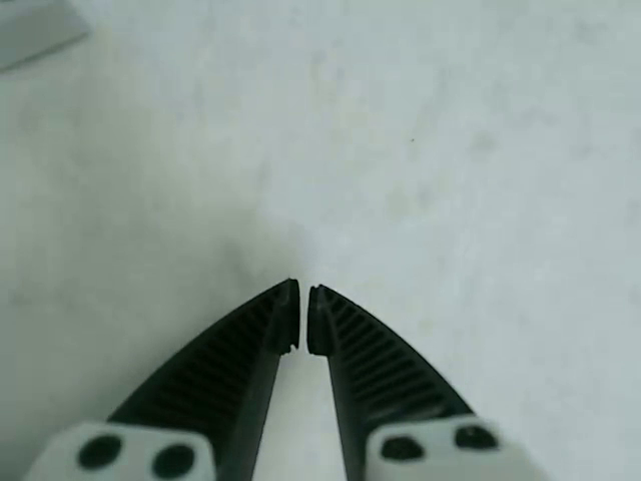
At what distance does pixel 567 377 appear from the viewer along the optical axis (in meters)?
0.139

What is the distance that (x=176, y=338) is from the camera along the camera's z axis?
0.131 metres

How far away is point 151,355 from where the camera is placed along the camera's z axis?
5.12 inches

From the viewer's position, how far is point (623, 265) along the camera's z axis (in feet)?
0.470

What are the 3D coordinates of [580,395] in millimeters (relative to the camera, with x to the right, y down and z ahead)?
(81, 49, 138)

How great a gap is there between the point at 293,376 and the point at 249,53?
3.86 inches

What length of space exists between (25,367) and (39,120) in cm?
7.1

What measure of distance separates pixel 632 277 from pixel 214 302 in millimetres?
129

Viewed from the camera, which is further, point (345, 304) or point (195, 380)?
point (345, 304)

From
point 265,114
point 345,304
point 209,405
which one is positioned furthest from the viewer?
point 265,114

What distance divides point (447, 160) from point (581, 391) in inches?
3.19

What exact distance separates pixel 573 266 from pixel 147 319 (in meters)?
0.129

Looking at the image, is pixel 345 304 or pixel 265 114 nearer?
pixel 345 304

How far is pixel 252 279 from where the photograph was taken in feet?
0.440

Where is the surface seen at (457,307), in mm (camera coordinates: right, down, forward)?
(43, 22, 138)

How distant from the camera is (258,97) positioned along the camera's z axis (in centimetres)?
13.9

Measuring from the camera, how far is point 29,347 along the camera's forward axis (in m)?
0.127

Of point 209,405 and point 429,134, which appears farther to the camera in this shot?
point 429,134

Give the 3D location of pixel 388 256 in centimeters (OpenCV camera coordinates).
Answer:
(2.2, 0.7, 13.8)

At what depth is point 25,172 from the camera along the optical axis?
0.132 metres

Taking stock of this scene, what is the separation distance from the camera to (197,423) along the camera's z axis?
0.083 metres

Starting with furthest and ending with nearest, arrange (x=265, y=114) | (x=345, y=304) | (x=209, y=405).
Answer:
(x=265, y=114), (x=345, y=304), (x=209, y=405)
